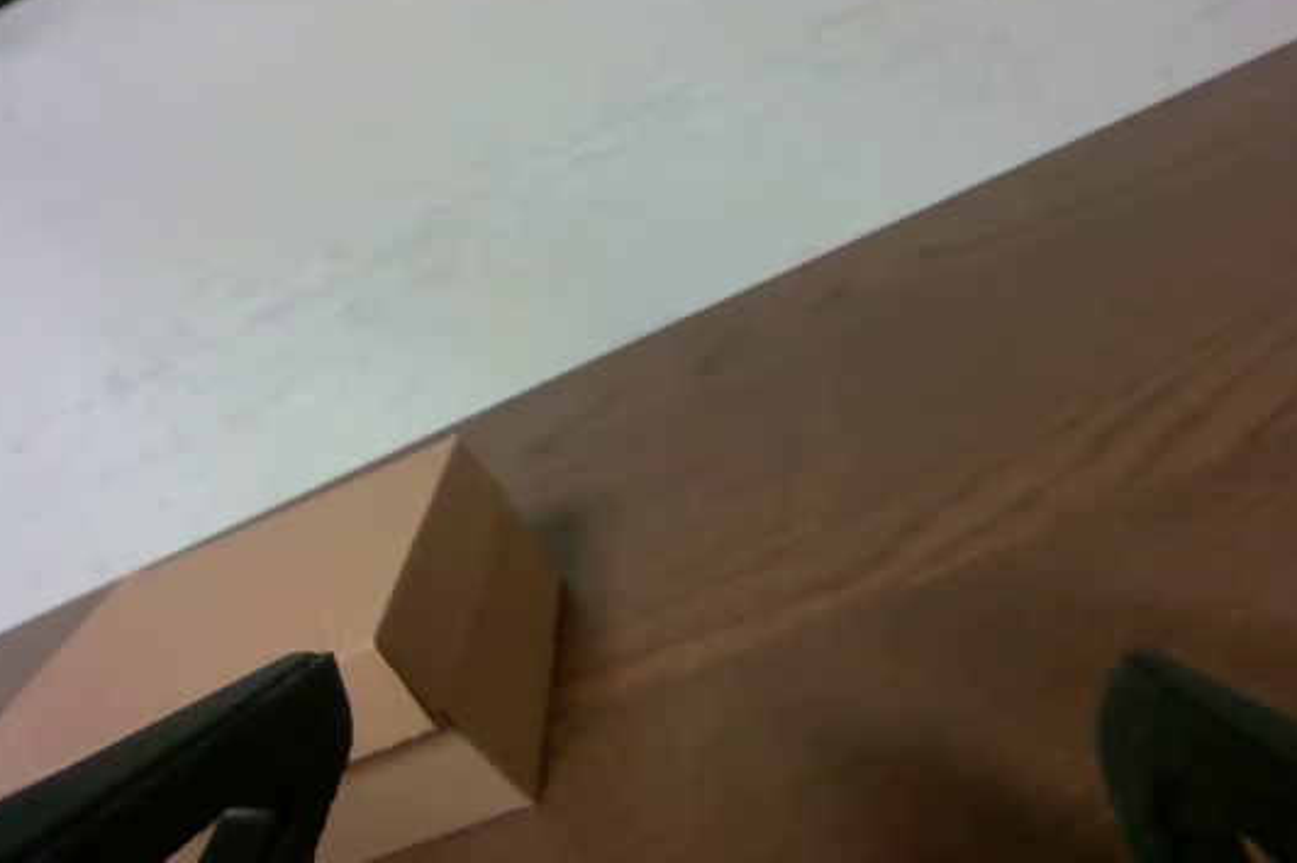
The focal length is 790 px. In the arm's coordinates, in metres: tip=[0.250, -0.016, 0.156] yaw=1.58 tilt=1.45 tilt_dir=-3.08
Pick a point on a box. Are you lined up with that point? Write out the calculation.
Box: pixel (391, 574)
Where the gripper would land if it went straight down: below the picture
Gap right in the picture ≈ -0.158 m
Gap up in the picture ≈ 0.151 m
Picture right, in the arm's axes = (cos(yaw), sin(yaw)) = (cos(1.58), sin(1.58)) = (-0.009, 1.000)
Picture up, in the arm's axes = (-sin(yaw), cos(yaw)) = (-1.000, -0.009)
Move = gap right × picture right + gap up × picture up = -0.158 × (-0.009, 1.000) + 0.151 × (-1.000, -0.009) = (-0.150, -0.159) m
Target = tip + move = (0.250, -0.016) + (-0.150, -0.159) = (0.100, -0.175) m
Length of the move = √((-0.150)² + (-0.159)²) = 0.219 m
Lined up (within 0.02 m)? 0.219 ≥ 0.02, so no
